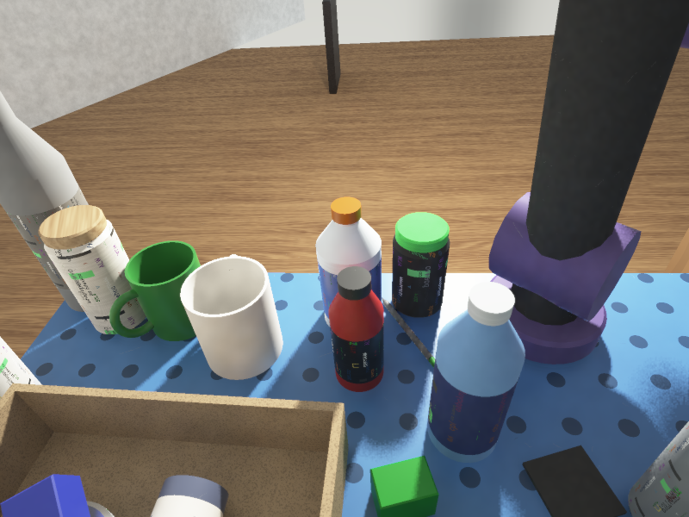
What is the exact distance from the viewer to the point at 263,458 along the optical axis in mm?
406

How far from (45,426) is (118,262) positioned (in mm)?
173

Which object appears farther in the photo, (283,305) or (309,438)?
(283,305)

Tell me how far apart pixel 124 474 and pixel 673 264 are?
1666 mm

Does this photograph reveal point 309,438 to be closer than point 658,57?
No

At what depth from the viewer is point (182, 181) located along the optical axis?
95.64 inches

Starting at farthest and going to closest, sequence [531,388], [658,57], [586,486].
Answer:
[531,388] → [586,486] → [658,57]

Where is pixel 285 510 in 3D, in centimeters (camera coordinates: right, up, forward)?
(-4.9, -21.1, 37.2)

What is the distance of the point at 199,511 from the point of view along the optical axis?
1.083 ft

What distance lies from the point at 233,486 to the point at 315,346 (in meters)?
0.17

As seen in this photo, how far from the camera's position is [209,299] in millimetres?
492

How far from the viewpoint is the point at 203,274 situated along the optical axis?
47.1 cm

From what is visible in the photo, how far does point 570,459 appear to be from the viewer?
389 millimetres

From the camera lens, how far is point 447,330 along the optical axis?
13.33 inches

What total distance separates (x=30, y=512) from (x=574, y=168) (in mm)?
460

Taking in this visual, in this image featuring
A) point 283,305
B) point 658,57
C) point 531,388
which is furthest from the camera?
point 283,305

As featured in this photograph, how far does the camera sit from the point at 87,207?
479 millimetres

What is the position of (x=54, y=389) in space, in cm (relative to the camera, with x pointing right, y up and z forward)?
(-25.5, -11.6, 39.0)

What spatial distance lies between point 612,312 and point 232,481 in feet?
1.48

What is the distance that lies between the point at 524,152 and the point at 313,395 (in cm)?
236.0

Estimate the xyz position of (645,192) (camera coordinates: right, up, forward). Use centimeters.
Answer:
(142.6, 31.2, 209.8)

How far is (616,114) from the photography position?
0.955ft
